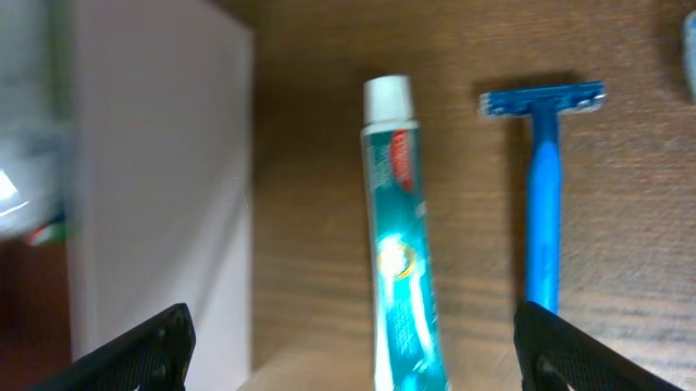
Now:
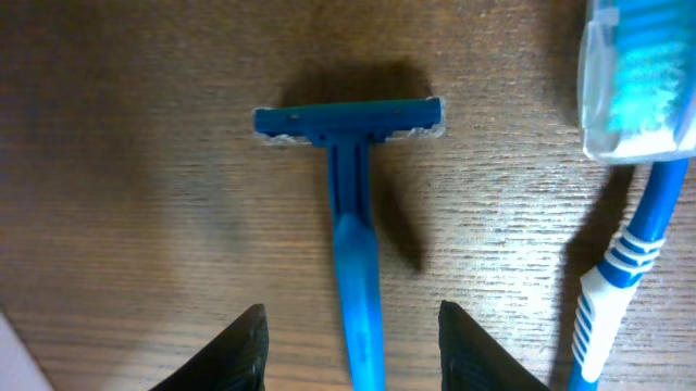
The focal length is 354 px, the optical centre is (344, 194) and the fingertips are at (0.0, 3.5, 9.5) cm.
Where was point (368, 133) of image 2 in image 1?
[557, 100]
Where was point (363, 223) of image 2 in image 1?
[556, 149]
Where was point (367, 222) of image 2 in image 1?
[557, 149]
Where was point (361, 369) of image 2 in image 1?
[540, 288]
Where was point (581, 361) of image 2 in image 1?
out of view
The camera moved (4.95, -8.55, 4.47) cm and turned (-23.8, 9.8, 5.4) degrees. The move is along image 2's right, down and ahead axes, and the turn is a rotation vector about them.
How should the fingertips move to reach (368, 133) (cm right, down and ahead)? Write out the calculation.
Match in image 1: (557, 100)
Lens distortion: small
Corrected for the turn = (557, 100) rotated by (23.8, -9.8, -5.4) degrees = (501, -92)
Disparity in y = -92 - 133 = -225 px
Pixels from centre = -92 - 194 = -286 px
Depth = (focal length * move down - pixels from centre * move ahead) / disparity = (354 * (-8.55) - (-286) * 4.47) / (-225) = (-3026.7 - (-1278.42)) / (-225) = -1748.28 / (-225) = 7.8 cm
Right of the camera = (x - centre x) * depth / focal length = (368 - 344) * 7.8 / 354 = 0.5 cm
Down from the camera = (y - centre y) * depth / focal length = (133 - 194) * 7.8 / 354 = -1.3 cm
Offset = (right, down, depth) - fingertips = (0.5, -1.3, 7.8) - (0.0, 3.5, 9.5) = (0.5, -4.8, -1.7) cm
Between the fingers? no
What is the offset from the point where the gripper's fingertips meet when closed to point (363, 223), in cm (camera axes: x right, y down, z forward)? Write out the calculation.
Match in image 1: (556, 149)
Lens distortion: small
Corrected for the turn = (556, 149) rotated by (23.8, -9.8, -5.4) degrees = (494, -27)
Disparity in y = -27 - 223 = -250 px
Pixels from centre = -27 - 194 = -221 px
Depth = (focal length * move down - pixels from centre * move ahead) / disparity = (354 * (-8.55) - (-221) * 4.47) / (-250) = (-3026.7 - (-987.87)) / (-250) = -2038.83 / (-250) = 8.2 cm
Right of the camera = (x - centre x) * depth / focal length = (363 - 344) * 8.2 / 354 = 0.4 cm
Down from the camera = (y - centre y) * depth / focal length = (223 - 194) * 8.2 / 354 = 0.7 cm
Offset = (right, down, depth) - fingertips = (0.4, 0.7, 8.2) - (0.0, 3.5, 9.5) = (0.4, -2.8, -1.3) cm
Between the fingers? no
